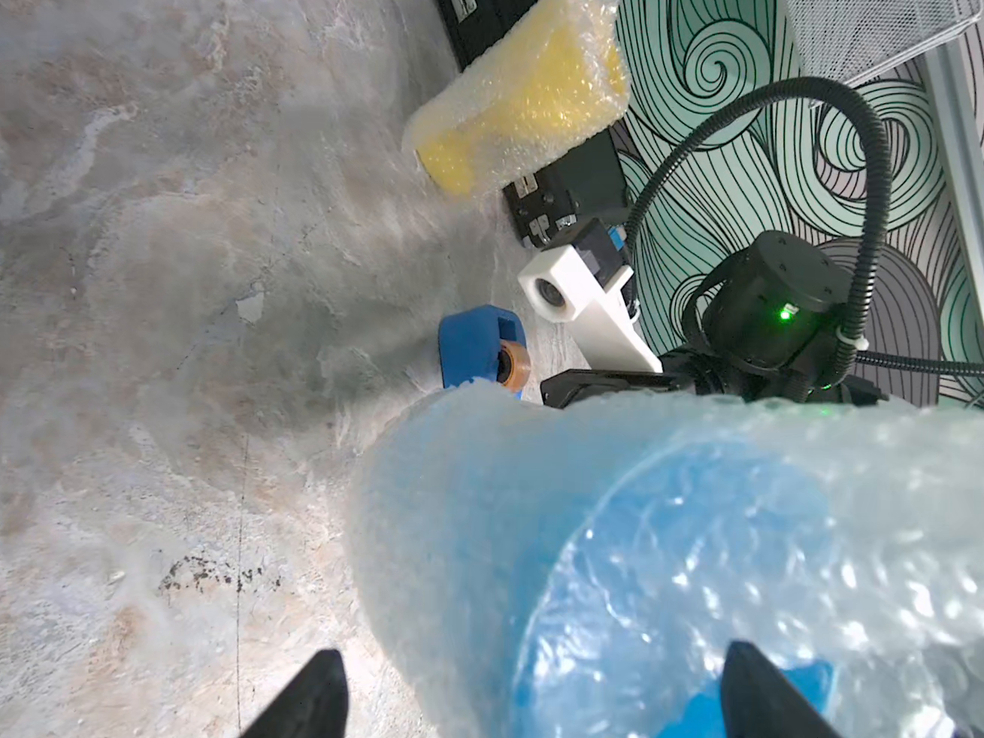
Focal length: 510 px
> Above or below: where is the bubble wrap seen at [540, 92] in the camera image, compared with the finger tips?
above
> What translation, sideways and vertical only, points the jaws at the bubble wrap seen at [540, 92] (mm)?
right by 5mm and up by 94mm
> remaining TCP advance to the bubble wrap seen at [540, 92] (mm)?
352mm
